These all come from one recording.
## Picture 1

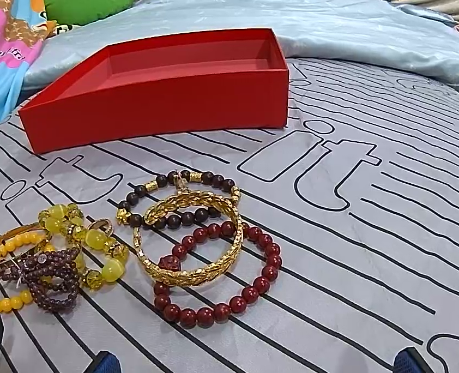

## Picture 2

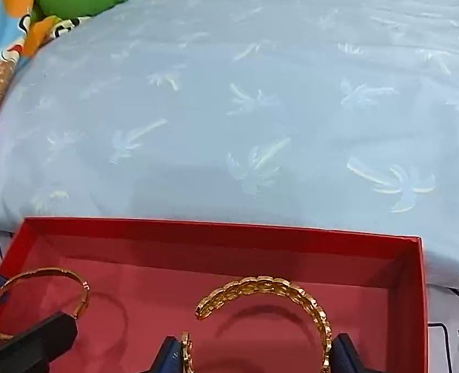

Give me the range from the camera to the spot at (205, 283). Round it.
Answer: Approx. 0.19 metres
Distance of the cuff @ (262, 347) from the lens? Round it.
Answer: Approx. 0.16 metres
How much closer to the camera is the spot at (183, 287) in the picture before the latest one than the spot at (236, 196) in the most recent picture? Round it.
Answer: 0.03 metres
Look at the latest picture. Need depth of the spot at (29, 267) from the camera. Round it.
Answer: Approx. 0.20 metres
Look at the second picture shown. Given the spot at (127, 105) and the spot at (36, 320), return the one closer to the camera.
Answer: The spot at (36, 320)
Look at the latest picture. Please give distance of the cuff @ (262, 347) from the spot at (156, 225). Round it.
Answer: Approx. 0.08 metres
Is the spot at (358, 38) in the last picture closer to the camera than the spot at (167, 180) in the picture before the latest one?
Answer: Nope
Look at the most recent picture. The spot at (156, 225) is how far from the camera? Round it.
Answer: Approx. 0.17 metres
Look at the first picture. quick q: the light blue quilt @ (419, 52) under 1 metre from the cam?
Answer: Yep
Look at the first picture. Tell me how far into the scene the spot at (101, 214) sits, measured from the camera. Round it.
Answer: Approx. 0.21 metres
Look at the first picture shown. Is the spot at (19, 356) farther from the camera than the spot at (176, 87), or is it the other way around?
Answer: The spot at (176, 87)
